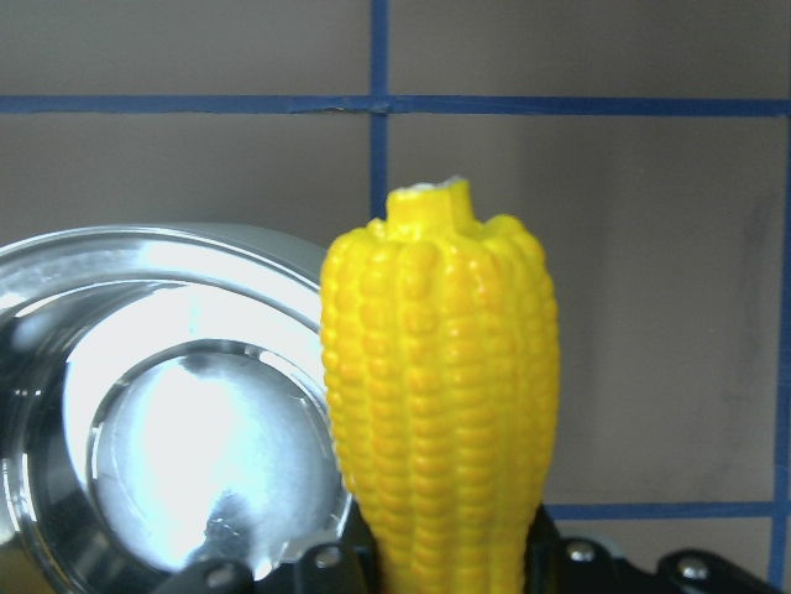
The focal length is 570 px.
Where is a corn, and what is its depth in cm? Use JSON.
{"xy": [440, 355], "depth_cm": 10.5}
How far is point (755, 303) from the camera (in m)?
0.339
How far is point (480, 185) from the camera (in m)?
0.329
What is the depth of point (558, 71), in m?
0.324
